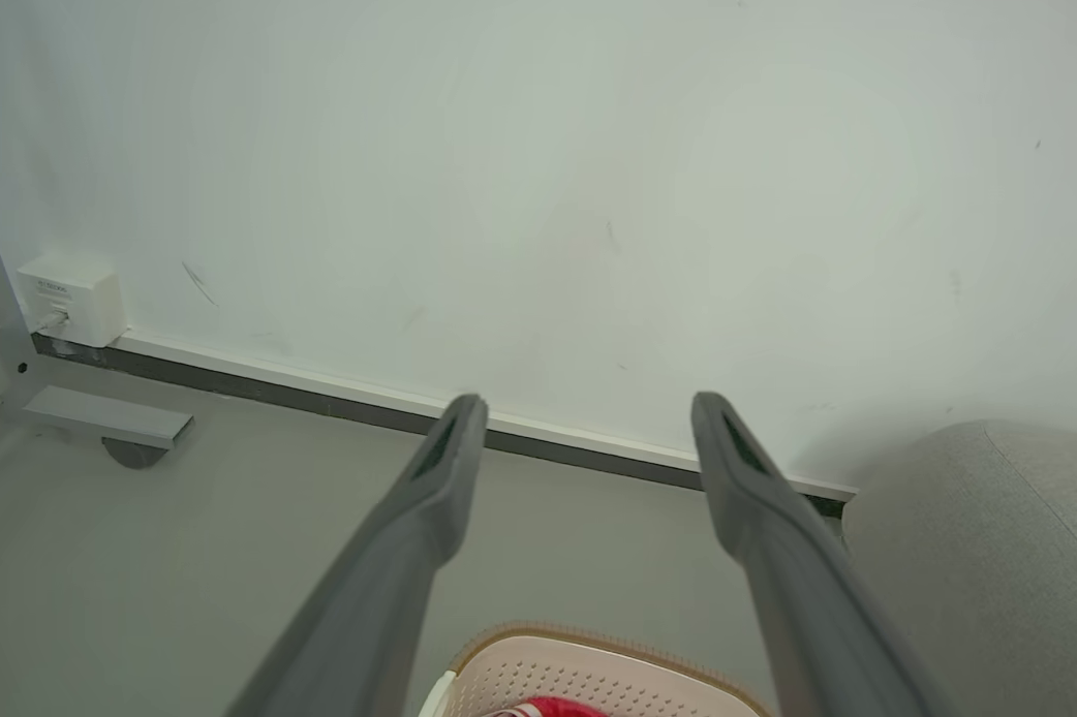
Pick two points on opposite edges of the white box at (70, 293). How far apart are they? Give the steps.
True size ≈ 10.9 cm
Opposite edges: (63, 254), (81, 343)
Apparent size = √((81 - 63)² + (343 - 254)²) = 91 px
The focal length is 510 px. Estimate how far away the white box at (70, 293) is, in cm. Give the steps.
Distance = focal length × true size / apparent size = 510 × 10.9 / 91 = 61.1 cm
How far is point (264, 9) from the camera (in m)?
0.45
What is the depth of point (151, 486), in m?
0.57
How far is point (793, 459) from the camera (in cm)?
78.1
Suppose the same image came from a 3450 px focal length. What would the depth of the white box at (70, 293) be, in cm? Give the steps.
Distance = focal length × true size / apparent size = 3450 × 10.9 / 91 = 413.2 cm
